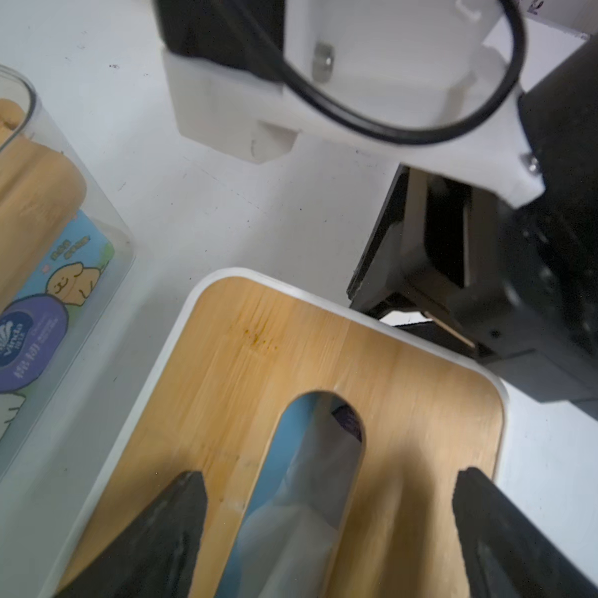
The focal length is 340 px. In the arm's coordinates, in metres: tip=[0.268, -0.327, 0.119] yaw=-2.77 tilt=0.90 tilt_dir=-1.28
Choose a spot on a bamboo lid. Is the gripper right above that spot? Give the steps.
Bamboo lid: pixel (274, 362)
Spot straight below the gripper: (314, 470)
Gap right in the image ≈ -0.019 m
Gap up in the image ≈ 0.034 m
Image right, in the arm's axes = (cos(yaw), sin(yaw)) = (cos(-2.77), sin(-2.77)) = (-0.932, -0.363)
Image up, in the arm's axes = (-sin(yaw), cos(yaw)) = (0.363, -0.932)
Move = gap right · image right + gap up · image up = -0.019 · (-0.932, -0.363) + 0.034 · (0.363, -0.932) = (0.030, -0.025) m
Goal = tip + move = (0.268, -0.327) + (0.030, -0.025) = (0.298, -0.352) m
Length of the move = √(0.030² + (-0.025)²) = 0.039 m
Lined up (within 0.02 m)? 0.039 ≥ 0.02, so no
